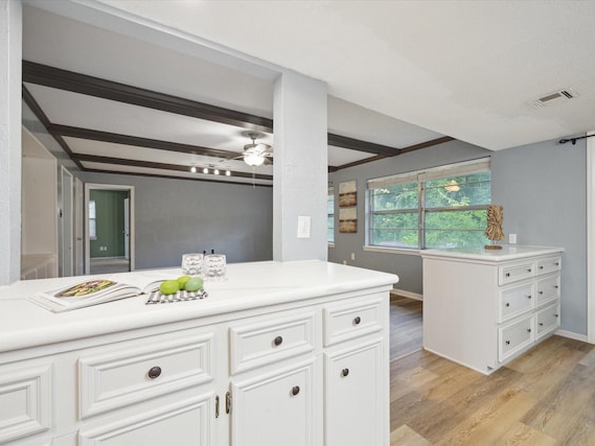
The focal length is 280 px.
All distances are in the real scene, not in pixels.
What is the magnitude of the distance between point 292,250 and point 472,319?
1.76 m

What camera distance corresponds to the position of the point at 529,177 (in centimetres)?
309

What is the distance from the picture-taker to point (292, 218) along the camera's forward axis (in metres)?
1.61

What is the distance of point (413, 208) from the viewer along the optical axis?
176 inches

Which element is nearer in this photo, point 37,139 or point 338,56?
point 338,56

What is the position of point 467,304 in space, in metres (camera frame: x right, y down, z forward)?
(1.44, 0.69, 2.34)

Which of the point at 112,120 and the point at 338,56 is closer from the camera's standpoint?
the point at 338,56

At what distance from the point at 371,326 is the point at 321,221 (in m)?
0.70

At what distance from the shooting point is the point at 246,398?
93 cm

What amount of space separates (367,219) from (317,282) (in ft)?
14.4

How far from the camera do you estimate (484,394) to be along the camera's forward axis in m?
1.95

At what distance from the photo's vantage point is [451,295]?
96.8 inches

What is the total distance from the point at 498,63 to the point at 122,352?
2158 mm

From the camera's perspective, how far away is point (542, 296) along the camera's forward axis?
267 centimetres

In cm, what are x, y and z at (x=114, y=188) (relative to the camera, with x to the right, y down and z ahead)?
(-399, -75, 624)

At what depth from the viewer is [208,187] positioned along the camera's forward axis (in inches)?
283

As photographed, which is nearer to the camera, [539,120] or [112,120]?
[539,120]

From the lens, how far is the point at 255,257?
7812mm

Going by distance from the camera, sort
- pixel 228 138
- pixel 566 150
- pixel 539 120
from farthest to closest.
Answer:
pixel 228 138 > pixel 566 150 > pixel 539 120

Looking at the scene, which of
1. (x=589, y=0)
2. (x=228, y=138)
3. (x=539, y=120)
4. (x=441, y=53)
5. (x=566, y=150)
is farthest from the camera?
(x=228, y=138)

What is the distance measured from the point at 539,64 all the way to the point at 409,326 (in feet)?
8.81

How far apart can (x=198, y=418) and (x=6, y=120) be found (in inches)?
47.8

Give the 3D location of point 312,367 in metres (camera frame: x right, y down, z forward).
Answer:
(0.06, 0.54, 1.06)
